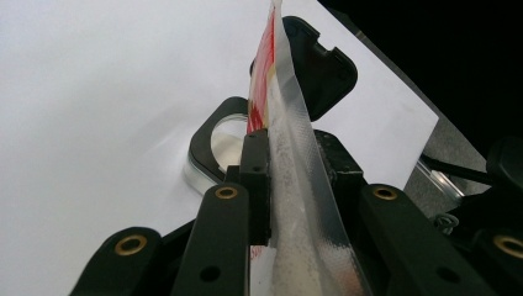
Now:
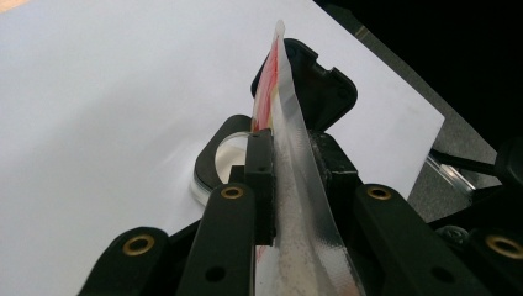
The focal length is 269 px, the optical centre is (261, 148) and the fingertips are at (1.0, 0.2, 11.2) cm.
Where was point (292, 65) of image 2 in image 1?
[292, 45]
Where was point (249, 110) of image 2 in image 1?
[246, 91]
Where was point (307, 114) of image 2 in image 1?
[307, 96]
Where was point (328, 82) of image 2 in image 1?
[329, 62]
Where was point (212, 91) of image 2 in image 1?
[209, 77]
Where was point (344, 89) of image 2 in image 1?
[345, 70]
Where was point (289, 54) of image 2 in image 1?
[288, 32]
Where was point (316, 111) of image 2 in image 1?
[316, 93]
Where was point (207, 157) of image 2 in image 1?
[203, 136]
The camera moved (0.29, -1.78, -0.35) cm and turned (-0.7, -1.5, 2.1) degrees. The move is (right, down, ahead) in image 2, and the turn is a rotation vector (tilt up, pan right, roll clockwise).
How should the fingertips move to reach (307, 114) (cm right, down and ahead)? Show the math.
In image 1: (307, 96)
Lens distortion: small
Corrected for the turn = (307, 96) rotated by (0.7, 1.5, -2.1) degrees = (312, 91)
Shift in y = 91 - 114 = -23 px
Pixels from centre = 91 - 148 = -57 px
Depth = (focal length × move down - pixels from centre × move ahead) / shift = (269 × (-1.78) - (-57) × (-0.35)) / (-23) = (-478.82 - 19.95) / (-23) = -498.77 / (-23) = 21.7 cm
Right of the camera = (x - centre x) × depth / focal length = (307 - 261) × 21.7 / 269 = 3.7 cm
Down from the camera = (y - centre y) × depth / focal length = (114 - 148) × 21.7 / 269 = -2.7 cm
From the fingertips = (right, down, depth) - fingertips = (3.7, -2.7, 21.7) - (1.0, 0.2, 11.2) = (2.7, -2.9, 10.5) cm
Between the fingers? no
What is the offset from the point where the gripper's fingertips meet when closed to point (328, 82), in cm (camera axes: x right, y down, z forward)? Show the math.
In image 1: (329, 62)
Lens distortion: small
Corrected for the turn = (329, 62) rotated by (0.7, 1.5, -2.1) degrees = (334, 55)
Shift in y = 55 - 82 = -27 px
Pixels from centre = 55 - 148 = -93 px
Depth = (focal length × move down - pixels from centre × move ahead) / shift = (269 × (-1.78) - (-93) × (-0.35)) / (-27) = (-478.82 - 32.55) / (-27) = -511.37 / (-27) = 18.9 cm
Right of the camera = (x - centre x) × depth / focal length = (328 - 261) × 18.9 / 269 = 4.7 cm
Down from the camera = (y - centre y) × depth / focal length = (82 - 148) × 18.9 / 269 = -4.6 cm
From the fingertips = (right, down, depth) - fingertips = (4.7, -4.6, 18.9) - (1.0, 0.2, 11.2) = (3.7, -4.8, 7.7) cm
Between the fingers? no
